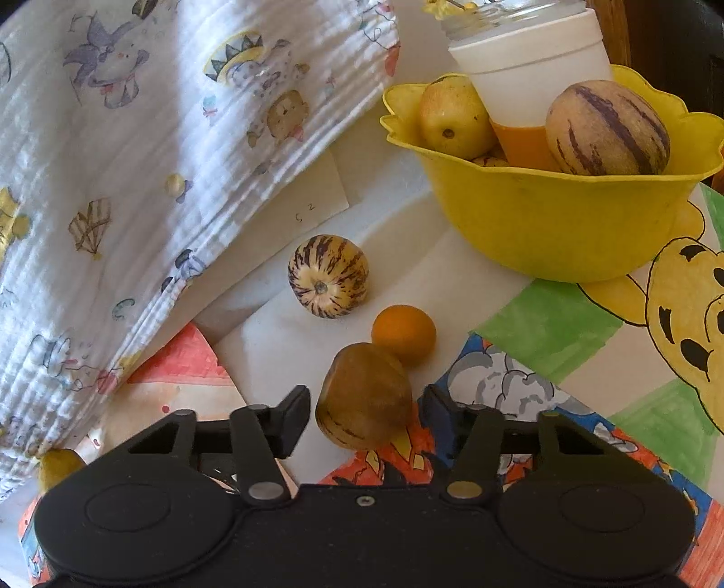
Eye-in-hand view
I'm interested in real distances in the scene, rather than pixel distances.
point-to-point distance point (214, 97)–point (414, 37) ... 14.2cm
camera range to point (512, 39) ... 9.6cm
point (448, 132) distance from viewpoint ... 17.4cm
